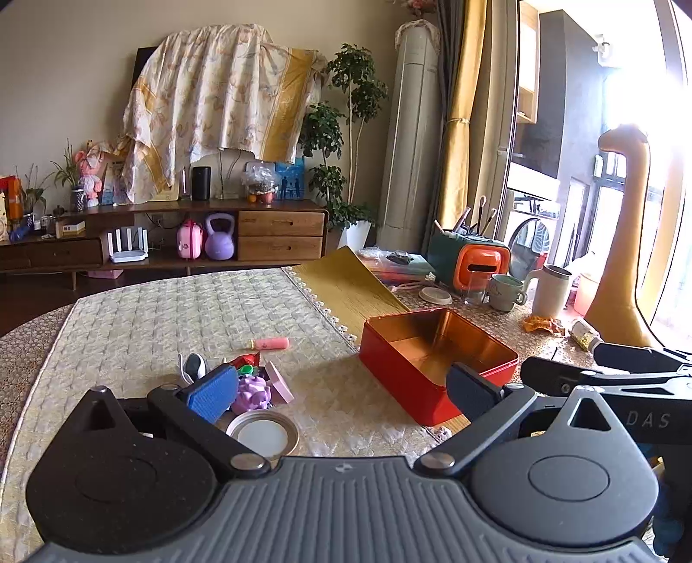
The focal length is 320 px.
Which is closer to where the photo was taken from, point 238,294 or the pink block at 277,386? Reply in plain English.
Between point 238,294 and the pink block at 277,386, the lens is nearest to the pink block at 277,386.

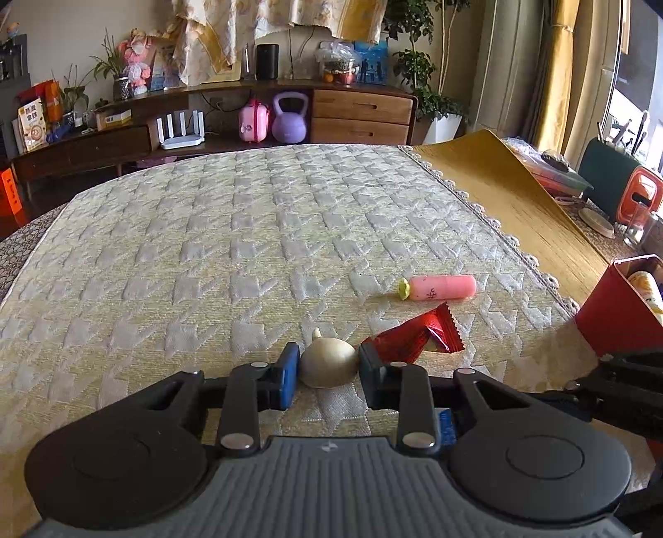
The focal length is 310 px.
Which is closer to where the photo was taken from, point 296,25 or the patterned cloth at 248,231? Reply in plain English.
Between point 296,25 and the patterned cloth at 248,231, the lens is nearest to the patterned cloth at 248,231.

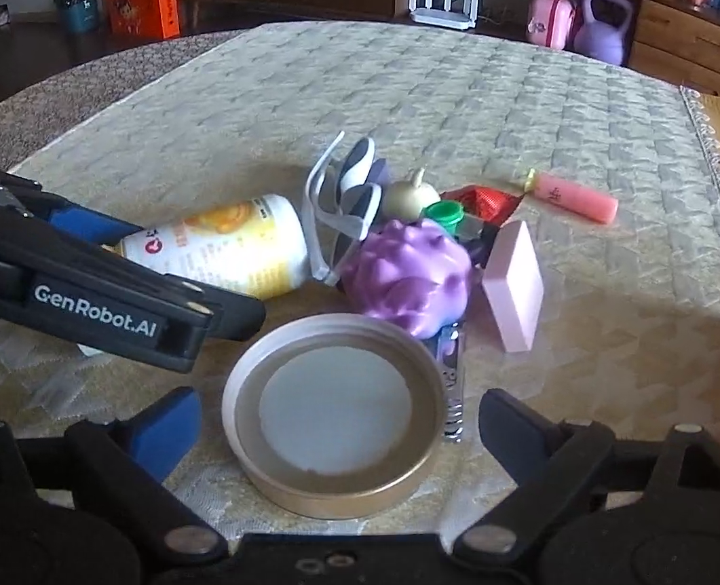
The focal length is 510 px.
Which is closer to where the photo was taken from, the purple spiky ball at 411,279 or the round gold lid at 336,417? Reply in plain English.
Between the purple spiky ball at 411,279 and the round gold lid at 336,417, the lens is nearest to the round gold lid.

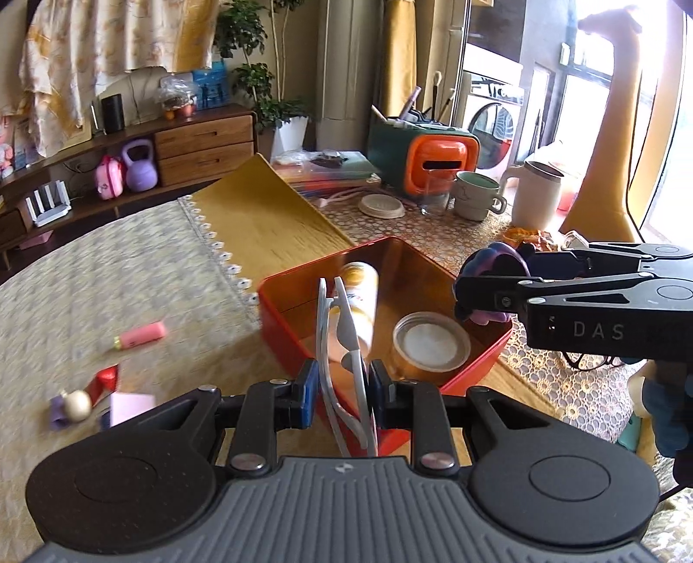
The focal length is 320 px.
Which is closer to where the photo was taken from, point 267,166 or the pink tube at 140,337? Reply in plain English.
Between point 267,166 and the pink tube at 140,337, the lens is nearest to the pink tube at 140,337.

